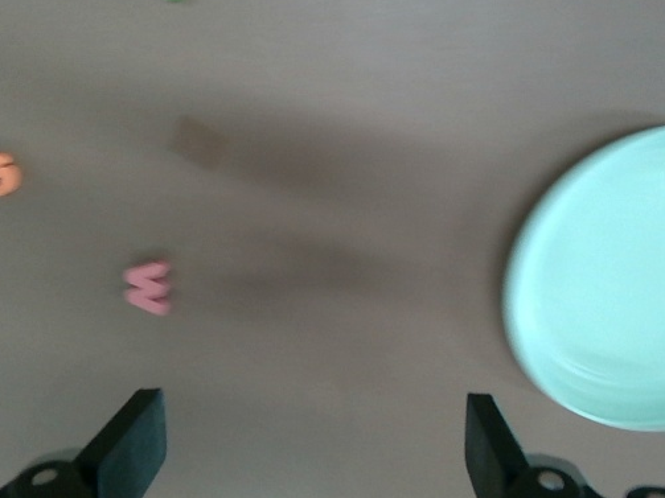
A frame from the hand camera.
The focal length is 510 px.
the blue plate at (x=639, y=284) distance (gripper tips):
25.0 cm.
